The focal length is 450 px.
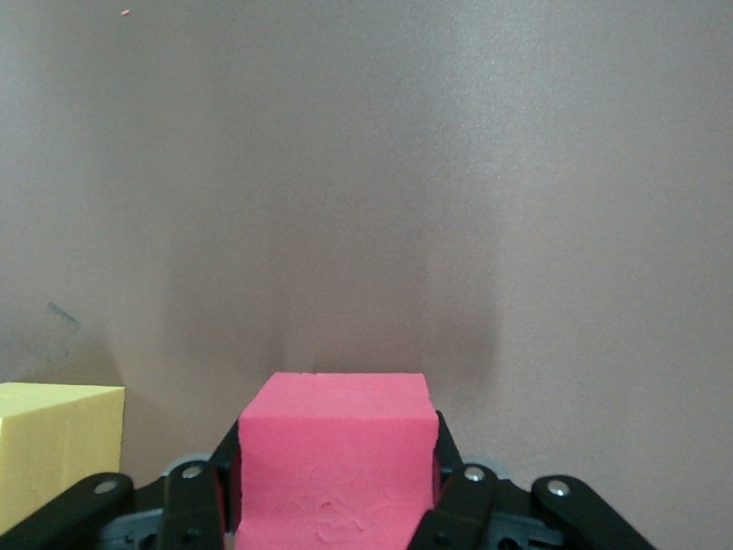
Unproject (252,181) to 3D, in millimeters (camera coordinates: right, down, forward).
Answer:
(-54, -45, 205)

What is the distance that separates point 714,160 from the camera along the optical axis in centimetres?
18.5

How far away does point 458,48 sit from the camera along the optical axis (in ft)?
0.66

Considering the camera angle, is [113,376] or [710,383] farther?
[113,376]

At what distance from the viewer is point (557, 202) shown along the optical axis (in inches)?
7.47

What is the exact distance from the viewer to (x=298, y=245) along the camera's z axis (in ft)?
0.66

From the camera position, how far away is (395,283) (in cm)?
19.4

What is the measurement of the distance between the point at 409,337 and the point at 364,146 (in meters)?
0.09

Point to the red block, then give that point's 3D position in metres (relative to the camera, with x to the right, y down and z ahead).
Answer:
(333, 465), at (-0.011, 0.055, 0.132)

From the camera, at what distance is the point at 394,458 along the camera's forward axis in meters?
0.13

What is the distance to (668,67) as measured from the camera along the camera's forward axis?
0.19m

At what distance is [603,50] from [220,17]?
0.586 feet

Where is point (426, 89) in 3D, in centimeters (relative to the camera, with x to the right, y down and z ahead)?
(2.6, -8.6, 20.0)

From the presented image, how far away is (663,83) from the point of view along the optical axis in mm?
190

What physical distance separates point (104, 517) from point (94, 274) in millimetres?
143

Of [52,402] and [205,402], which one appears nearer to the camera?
[52,402]

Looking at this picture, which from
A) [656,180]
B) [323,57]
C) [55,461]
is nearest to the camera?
[55,461]

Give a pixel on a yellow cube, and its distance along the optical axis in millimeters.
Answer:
(57, 453), 166 millimeters

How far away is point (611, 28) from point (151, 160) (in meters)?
0.22
